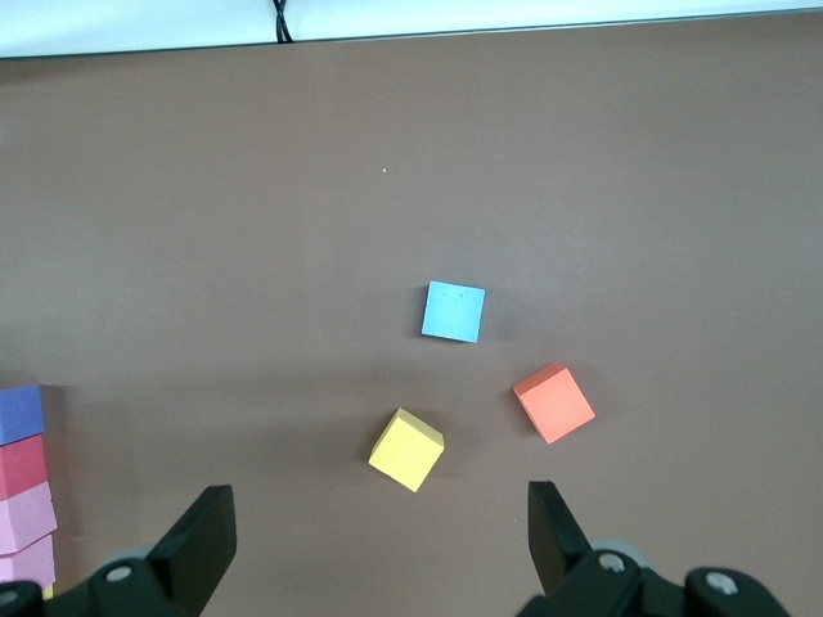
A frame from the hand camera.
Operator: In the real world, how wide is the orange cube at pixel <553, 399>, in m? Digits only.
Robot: 0.062
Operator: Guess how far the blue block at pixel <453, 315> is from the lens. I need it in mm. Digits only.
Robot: 544
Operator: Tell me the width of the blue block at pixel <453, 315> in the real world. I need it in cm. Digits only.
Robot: 6.0
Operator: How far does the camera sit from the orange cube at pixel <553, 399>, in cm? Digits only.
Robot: 54.8
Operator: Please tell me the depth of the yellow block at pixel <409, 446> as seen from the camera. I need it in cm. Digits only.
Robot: 54.3
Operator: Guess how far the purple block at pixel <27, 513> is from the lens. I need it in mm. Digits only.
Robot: 575
